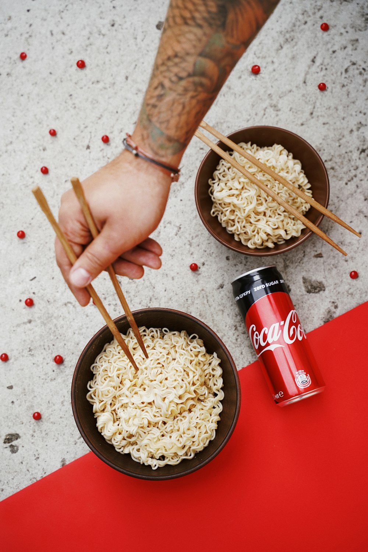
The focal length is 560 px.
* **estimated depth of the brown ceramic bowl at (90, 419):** 59.5cm
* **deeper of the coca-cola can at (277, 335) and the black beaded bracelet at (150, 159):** The coca-cola can
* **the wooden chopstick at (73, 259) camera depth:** 48.0cm
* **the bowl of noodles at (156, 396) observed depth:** 58.6cm
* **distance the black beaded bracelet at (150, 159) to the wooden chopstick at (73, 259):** 10.8cm
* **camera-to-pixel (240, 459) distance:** 65.1cm
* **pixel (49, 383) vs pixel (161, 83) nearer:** Pixel (161, 83)
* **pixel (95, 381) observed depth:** 61.8cm
